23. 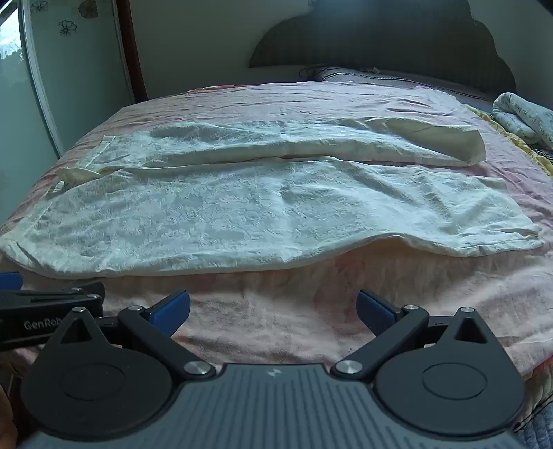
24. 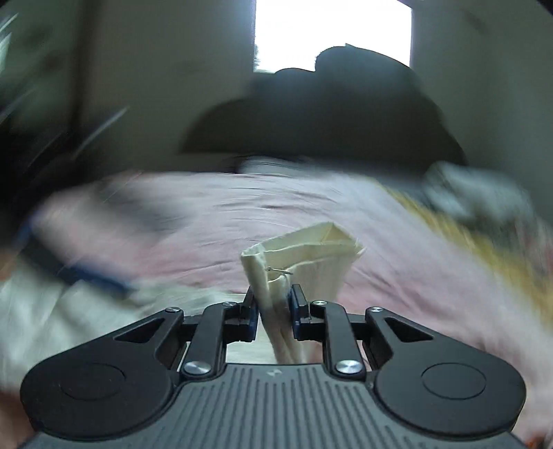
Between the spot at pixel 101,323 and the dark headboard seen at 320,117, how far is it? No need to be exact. 144 cm
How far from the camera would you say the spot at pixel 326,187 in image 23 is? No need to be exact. Maybe 34 cm.
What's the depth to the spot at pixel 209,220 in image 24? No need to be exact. It's 40 cm away.
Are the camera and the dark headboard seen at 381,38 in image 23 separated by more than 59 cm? Yep
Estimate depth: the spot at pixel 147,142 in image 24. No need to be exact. It's about 131 cm away.
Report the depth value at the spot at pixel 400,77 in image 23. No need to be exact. About 110 cm from the camera.
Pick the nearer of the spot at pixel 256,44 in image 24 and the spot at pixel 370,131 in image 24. the spot at pixel 256,44 in image 24
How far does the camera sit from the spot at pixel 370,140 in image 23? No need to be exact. The camera is 40 cm from the spot at pixel 370,140 in image 23.
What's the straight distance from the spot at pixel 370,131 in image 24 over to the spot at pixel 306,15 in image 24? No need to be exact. My estimate is 83 cm.
